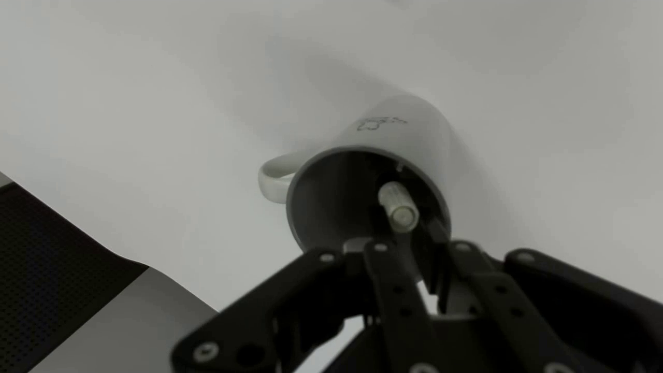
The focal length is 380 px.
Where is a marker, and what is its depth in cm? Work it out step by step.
Pixel: (398, 203)
Opposite edges: (385, 213), (413, 200)
Apparent size = sqrt((413 - 385)**2 + (213 - 200)**2) = 31 px
Physical size ~ 1.4 cm
Depth = focal length * physical size / apparent size = 380 * 1.4 / 31 = 17.2 cm
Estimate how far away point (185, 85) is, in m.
0.340
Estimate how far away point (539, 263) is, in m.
0.117
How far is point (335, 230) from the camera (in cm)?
22.8
